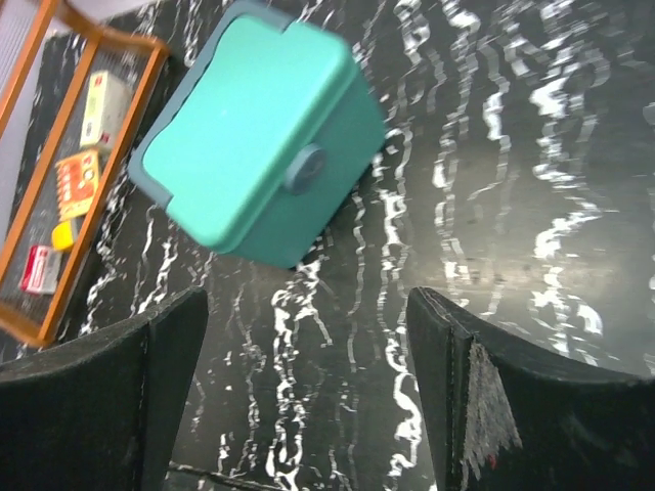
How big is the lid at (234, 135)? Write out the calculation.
Actual span ≈ 20.3 cm
Endpoints: (177, 221), (308, 25)
Span in the image = √((308 - 177)² + (221 - 25)²) = 236 px
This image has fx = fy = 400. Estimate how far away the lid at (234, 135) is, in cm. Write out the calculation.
Distance from the camera = focal length × actual span / span in the image = 400 × 20.3 / 236 = 34.4 cm
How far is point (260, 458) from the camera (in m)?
0.444
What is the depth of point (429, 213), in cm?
42.4
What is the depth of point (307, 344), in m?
0.449
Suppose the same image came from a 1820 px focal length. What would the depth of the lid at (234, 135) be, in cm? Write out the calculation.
Distance from the camera = focal length × actual span / span in the image = 1820 × 20.3 / 236 = 156.6 cm
